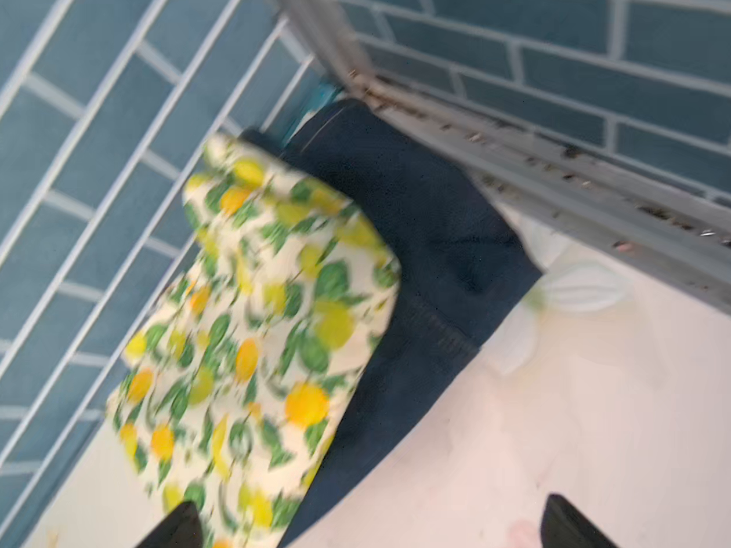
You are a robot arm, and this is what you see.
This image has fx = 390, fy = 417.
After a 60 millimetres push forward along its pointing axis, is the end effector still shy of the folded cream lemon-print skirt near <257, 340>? Yes.
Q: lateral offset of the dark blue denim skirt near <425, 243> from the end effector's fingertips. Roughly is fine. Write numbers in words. Thirty-seven millimetres to the right.
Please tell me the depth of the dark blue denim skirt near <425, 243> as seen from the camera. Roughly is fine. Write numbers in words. Two hundred thirty-two millimetres.
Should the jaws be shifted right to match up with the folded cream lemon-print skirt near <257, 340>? No.
